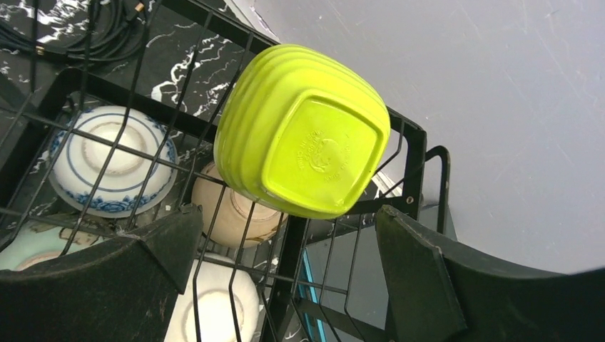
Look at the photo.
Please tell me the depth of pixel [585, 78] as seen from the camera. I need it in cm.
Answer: It's roughly 29 cm from the lens.
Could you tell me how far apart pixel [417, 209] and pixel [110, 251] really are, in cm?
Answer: approx 18 cm
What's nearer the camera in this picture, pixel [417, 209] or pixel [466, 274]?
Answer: That would be pixel [466, 274].
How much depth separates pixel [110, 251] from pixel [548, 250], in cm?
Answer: I'd say 36 cm.
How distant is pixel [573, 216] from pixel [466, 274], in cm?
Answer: Best guess: 44 cm.
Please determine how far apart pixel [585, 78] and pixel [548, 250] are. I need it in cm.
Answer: Best guess: 27 cm.
